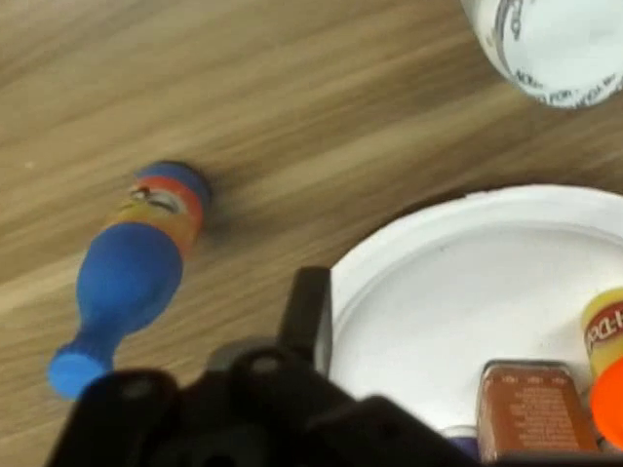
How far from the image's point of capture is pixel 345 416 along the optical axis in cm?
9.6

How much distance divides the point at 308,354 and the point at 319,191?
178 millimetres

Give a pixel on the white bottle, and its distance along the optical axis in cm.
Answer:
[573, 36], 17.6 cm

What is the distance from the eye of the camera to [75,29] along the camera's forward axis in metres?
0.273

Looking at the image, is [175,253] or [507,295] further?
[507,295]

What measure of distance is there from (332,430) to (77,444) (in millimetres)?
34

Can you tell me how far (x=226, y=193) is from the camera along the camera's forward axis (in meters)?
0.304

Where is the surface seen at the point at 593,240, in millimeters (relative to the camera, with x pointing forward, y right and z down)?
(297, 121, 3)

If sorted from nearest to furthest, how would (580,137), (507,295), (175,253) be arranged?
(175,253)
(580,137)
(507,295)

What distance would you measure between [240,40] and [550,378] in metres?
0.198

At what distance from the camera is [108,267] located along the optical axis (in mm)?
238

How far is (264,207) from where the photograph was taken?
1.003 ft

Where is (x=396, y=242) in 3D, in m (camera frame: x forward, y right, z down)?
(0.286, 0.034, 0.004)

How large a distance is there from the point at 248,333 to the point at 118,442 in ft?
0.792

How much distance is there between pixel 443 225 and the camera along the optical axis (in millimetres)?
283

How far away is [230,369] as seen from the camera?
0.384ft

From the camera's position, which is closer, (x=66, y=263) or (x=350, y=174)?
(x=350, y=174)

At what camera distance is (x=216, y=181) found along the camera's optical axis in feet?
0.988
